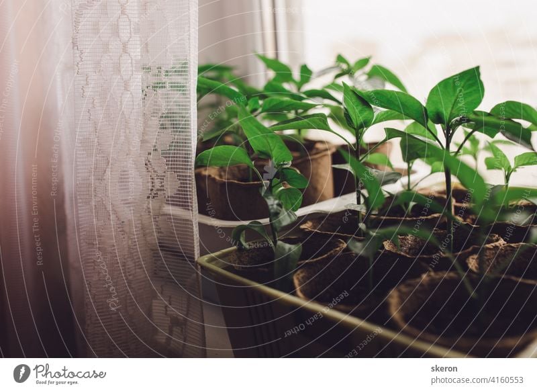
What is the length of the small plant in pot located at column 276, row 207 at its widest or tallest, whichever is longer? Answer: 146 mm.
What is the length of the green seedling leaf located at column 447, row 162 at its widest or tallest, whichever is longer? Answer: 75 mm.
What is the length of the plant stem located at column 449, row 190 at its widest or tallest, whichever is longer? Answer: 90 mm.
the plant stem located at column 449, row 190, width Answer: 3 mm.
